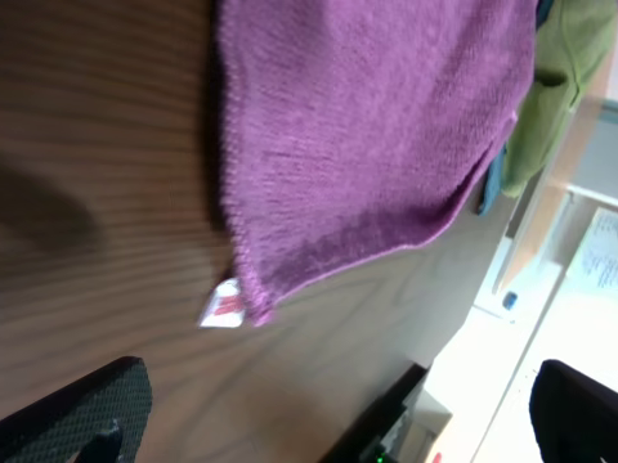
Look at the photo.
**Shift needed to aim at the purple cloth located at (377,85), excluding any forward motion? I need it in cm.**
Right by 2.0 cm; up by 4.8 cm

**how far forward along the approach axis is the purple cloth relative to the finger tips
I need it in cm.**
~13.3 cm

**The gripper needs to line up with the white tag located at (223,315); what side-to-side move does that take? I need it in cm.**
Left by 4.5 cm

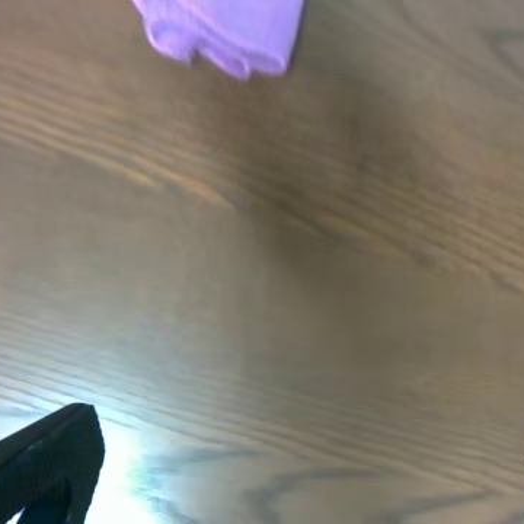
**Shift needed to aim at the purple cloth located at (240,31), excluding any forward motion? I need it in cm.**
Left by 5.5 cm; up by 7.3 cm

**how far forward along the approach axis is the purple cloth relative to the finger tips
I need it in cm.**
~32.6 cm

